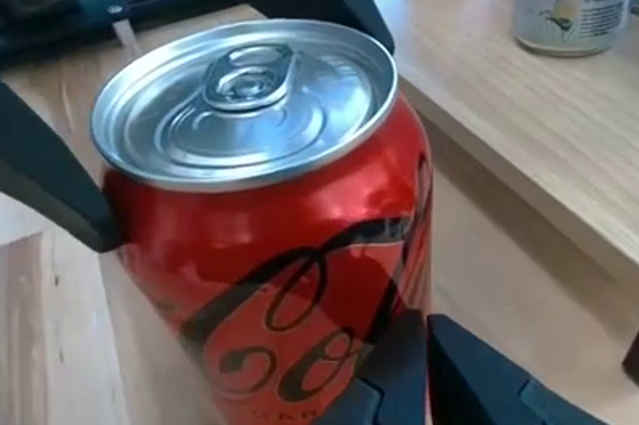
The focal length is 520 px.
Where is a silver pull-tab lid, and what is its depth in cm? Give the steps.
Pixel: (250, 75)
Edge pixels: (204, 81), (293, 75)
Span in the image = sqrt((293 - 204)**2 + (81 - 75)**2) = 89 px
Actual span ~ 1.7 cm
Depth = focal length * actual span / span in the image = 520 * 1.7 / 89 = 9.9 cm
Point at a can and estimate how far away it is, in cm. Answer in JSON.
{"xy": [259, 133], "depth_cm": 8.7}
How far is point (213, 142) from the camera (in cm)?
8.6
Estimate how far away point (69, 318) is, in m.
0.22
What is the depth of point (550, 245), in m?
0.23
